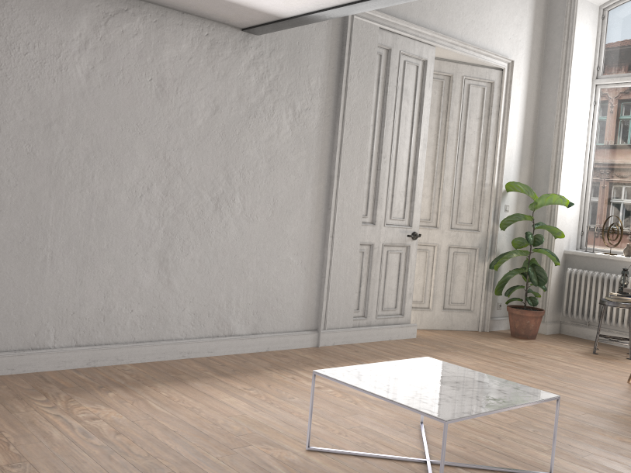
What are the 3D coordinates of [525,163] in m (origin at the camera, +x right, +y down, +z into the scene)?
(2.36, -0.81, 7.61)

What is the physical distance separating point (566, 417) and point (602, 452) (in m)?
0.62

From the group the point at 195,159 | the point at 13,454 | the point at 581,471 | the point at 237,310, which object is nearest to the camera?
the point at 13,454

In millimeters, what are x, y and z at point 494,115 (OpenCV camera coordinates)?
(1907, -1284, 7221)

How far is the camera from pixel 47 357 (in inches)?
175

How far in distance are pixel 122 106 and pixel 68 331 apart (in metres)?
1.52

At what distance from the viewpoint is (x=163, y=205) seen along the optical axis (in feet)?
16.0

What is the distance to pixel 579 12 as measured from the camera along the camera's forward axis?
7.37 m

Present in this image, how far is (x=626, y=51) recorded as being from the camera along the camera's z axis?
24.3ft

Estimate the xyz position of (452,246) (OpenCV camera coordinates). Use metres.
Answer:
(1.45, 0.11, 7.20)

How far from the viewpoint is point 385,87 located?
6.18m

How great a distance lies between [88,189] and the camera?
454 cm

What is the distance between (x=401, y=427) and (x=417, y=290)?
336 cm

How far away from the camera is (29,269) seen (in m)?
4.36

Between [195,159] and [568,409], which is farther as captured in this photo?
[195,159]

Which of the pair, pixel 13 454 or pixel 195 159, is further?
pixel 195 159

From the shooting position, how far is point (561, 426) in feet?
13.5

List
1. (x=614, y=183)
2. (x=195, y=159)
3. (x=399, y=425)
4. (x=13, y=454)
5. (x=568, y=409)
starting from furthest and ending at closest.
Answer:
(x=614, y=183) > (x=195, y=159) > (x=568, y=409) > (x=399, y=425) > (x=13, y=454)

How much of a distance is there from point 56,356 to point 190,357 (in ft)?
3.18

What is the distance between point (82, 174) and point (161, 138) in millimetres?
609

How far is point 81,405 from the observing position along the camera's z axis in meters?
3.82

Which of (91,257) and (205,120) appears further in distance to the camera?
(205,120)

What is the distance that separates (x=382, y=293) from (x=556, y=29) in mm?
3695
